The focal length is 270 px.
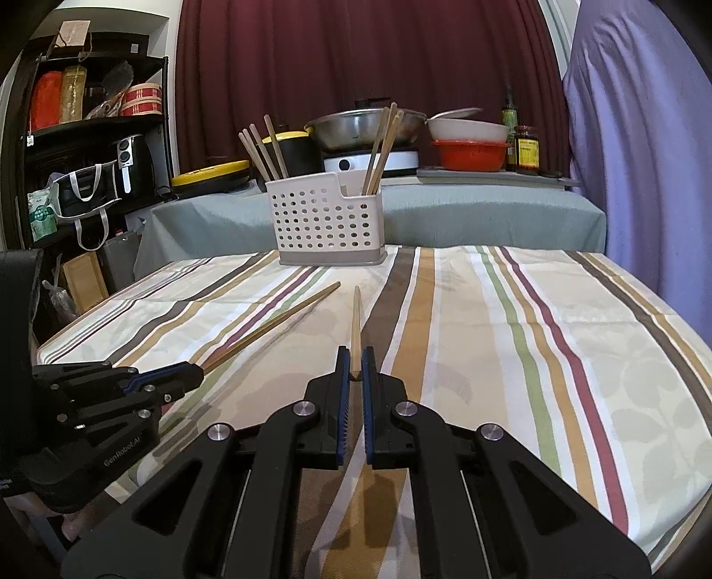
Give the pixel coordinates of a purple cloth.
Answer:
(636, 147)

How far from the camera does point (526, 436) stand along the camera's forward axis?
12.5 cm

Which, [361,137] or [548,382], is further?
[361,137]

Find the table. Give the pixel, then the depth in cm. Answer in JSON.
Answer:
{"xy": [556, 338], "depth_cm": 20.1}

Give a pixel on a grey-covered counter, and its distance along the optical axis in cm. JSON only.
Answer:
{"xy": [489, 209], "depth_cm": 48.3}

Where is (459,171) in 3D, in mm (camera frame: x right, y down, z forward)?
(235, -267, 561)

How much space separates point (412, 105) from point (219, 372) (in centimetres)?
107.5

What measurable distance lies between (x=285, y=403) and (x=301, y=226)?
0.31m

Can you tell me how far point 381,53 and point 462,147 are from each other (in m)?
0.64

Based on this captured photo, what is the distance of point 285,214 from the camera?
434 mm

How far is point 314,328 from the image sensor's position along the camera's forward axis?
0.27 m

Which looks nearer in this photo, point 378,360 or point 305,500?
point 305,500

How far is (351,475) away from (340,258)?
34.4cm

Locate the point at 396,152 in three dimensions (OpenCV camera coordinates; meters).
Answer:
(0.095, -0.319, 0.592)

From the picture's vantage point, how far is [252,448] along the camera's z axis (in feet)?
0.20

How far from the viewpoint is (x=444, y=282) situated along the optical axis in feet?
1.11

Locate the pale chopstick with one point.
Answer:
(356, 319)

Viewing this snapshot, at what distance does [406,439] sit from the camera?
66 millimetres

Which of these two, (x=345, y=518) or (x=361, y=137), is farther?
(x=361, y=137)

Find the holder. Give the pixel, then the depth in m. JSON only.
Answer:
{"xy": [327, 218], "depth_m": 0.412}

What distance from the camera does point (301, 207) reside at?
416 mm

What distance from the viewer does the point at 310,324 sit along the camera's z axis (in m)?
0.28
